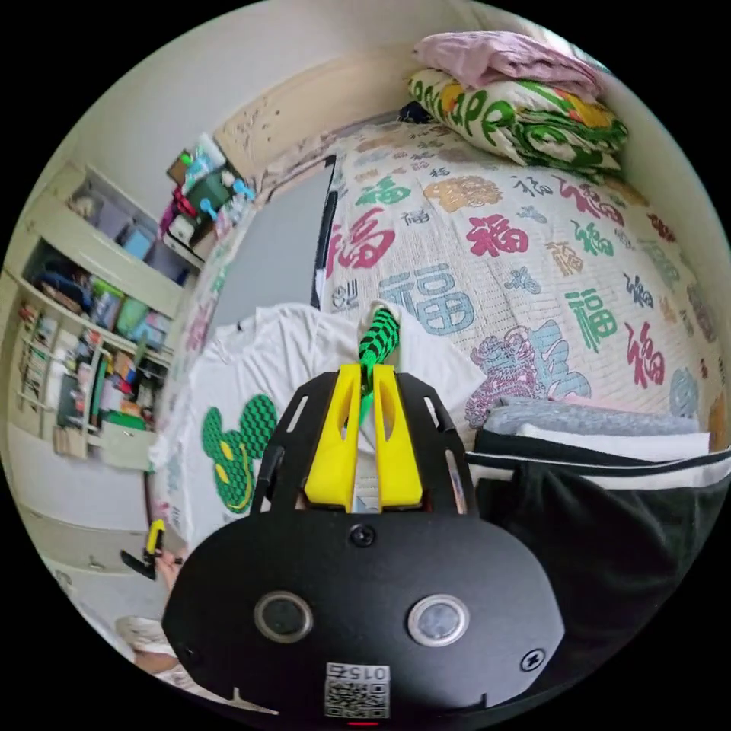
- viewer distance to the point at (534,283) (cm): 51.9
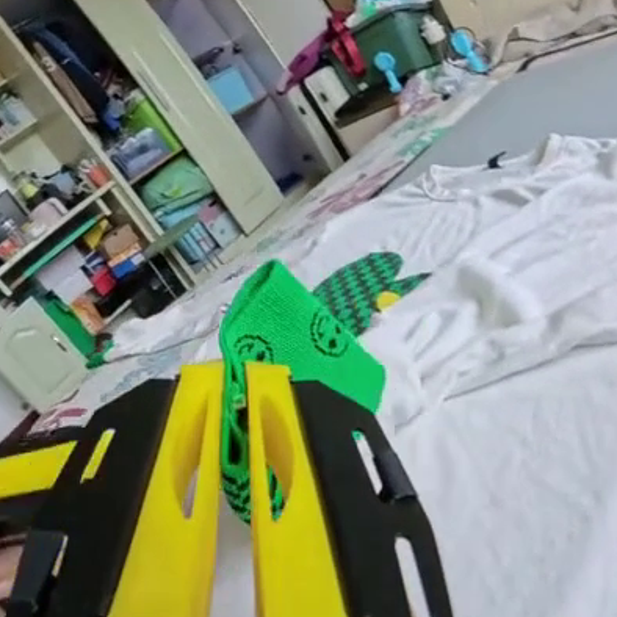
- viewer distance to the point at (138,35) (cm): 435.2
